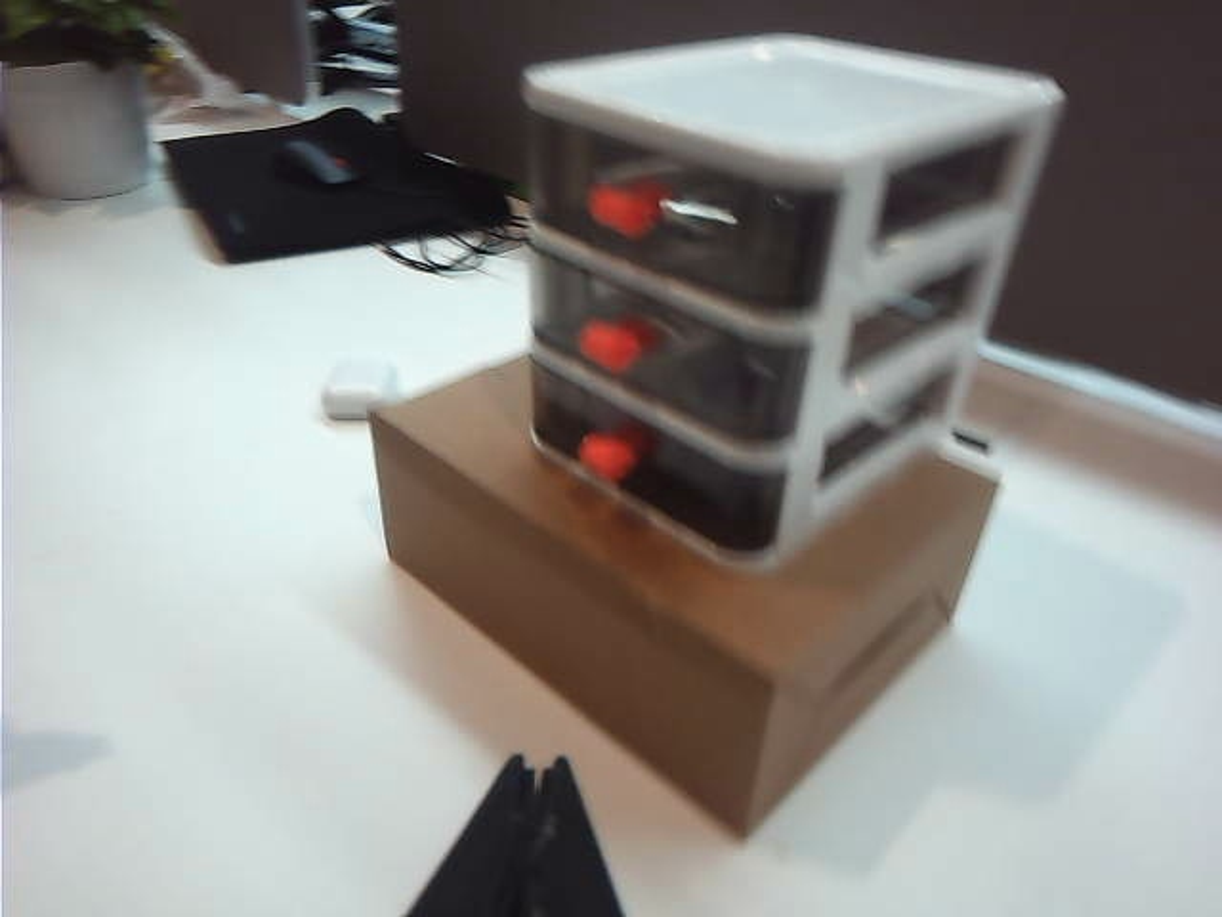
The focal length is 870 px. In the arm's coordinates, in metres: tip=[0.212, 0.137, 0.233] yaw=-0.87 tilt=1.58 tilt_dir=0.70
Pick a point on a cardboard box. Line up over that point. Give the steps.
Cardboard box: at (728, 673)
Spot straight below the gripper: below the image
Offset right in the image: about 0.052 m
Offset up in the image: about 0.151 m
Image right, in the arm's axes = (cos(yaw), sin(yaw)) = (cos(-0.87), sin(-0.87)) = (0.645, -0.764)
Image up, in the arm's axes = (-sin(yaw), cos(yaw)) = (0.764, 0.645)
Move = offset right * image right + offset up * image up = 0.052 * (0.645, -0.764) + 0.151 * (0.764, 0.645) = (0.149, 0.058) m
New position = tip + move = (0.212, 0.137) + (0.149, 0.058) = (0.361, 0.195) m
Length of the move = sqrt(0.149^2 + 0.058^2) = 0.160 m
Lined up already (within 0.02 m)? 0.160 >= 0.02, so no
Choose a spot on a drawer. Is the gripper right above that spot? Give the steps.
Drawer: at (736, 383)
Spot straight below the gripper: below the image
Offset right in the image: about 0.046 m
Offset up in the image: about 0.194 m
Image right, in the arm's axes = (cos(yaw), sin(yaw)) = (cos(-0.87), sin(-0.87)) = (0.645, -0.764)
Image up, in the arm's axes = (-sin(yaw), cos(yaw)) = (0.764, 0.645)
Move = offset right * image right + offset up * image up = 0.046 * (0.645, -0.764) + 0.194 * (0.764, 0.645) = (0.178, 0.090) m
New position = tip + move = (0.212, 0.137) + (0.178, 0.090) = (0.390, 0.227) m
Length of the move = sqrt(0.178^2 + 0.090^2) = 0.199 m
Lined up (within 0.02 m)? 0.199 >= 0.02, so no
